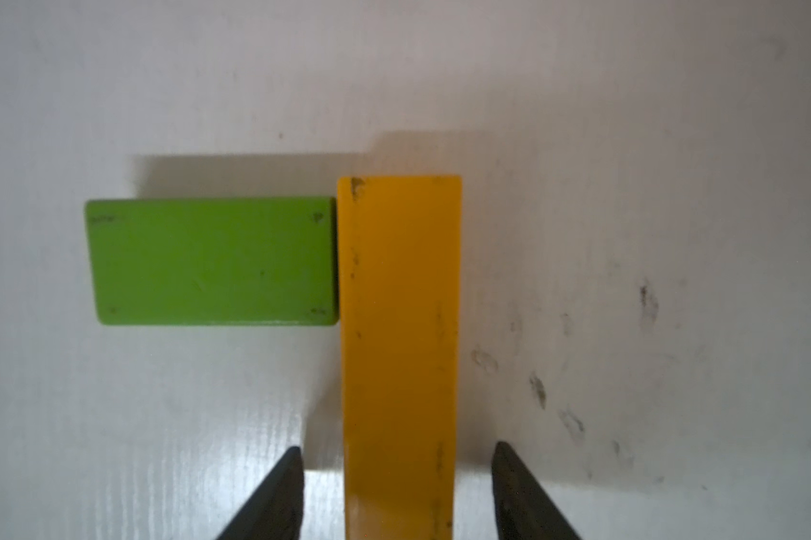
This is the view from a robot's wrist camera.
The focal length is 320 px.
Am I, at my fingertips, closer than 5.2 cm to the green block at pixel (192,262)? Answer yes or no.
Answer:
no
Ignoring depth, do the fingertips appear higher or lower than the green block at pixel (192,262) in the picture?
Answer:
lower
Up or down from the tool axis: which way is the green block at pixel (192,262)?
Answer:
up
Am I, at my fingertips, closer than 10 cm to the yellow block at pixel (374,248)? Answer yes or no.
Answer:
yes
